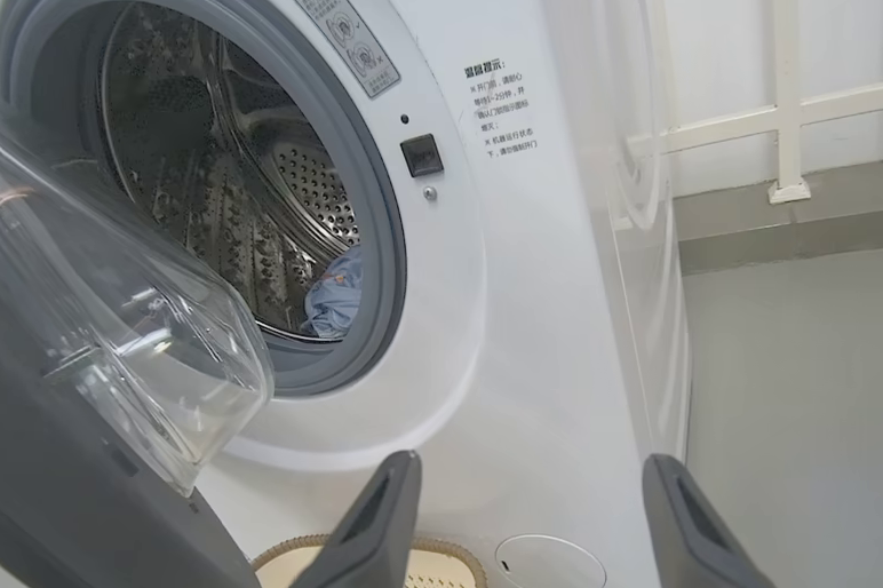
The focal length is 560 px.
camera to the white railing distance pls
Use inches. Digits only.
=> 37.1
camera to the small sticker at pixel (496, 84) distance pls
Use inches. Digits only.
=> 11.1
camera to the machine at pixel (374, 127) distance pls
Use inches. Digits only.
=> 13.0
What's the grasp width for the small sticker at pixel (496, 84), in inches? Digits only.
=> 1.2
